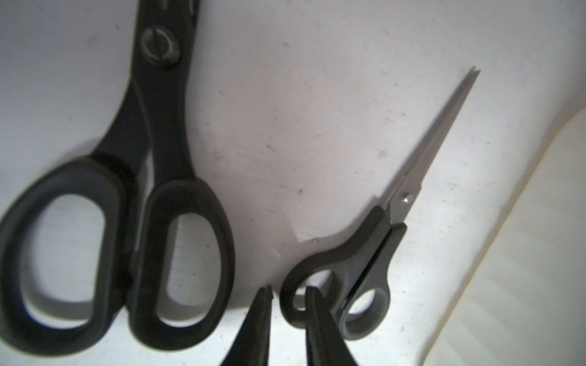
The range from the camera to the surface at x=431, y=292 is 13.0 cm.
The estimated depth of the surface at x=128, y=81 from the camera is 6.3 cm.
Of the surface at x=374, y=253 and the surface at x=159, y=87, the one nearer the lens is the surface at x=159, y=87.
The direct distance between the surface at x=374, y=253 and the surface at x=376, y=167 works out to 4.0 cm.
The surface at x=92, y=303 lies at roughly 7.0 cm from the camera.
Given the surface at x=376, y=167 and the surface at x=89, y=78, the farther one from the lens is the surface at x=376, y=167.
Taking depth into account, the surface at x=431, y=292 and the surface at x=89, y=78 are 19.1 cm apart.
A string stretched from the surface at x=128, y=81 to the surface at x=92, y=303 would measure 7.1 cm.
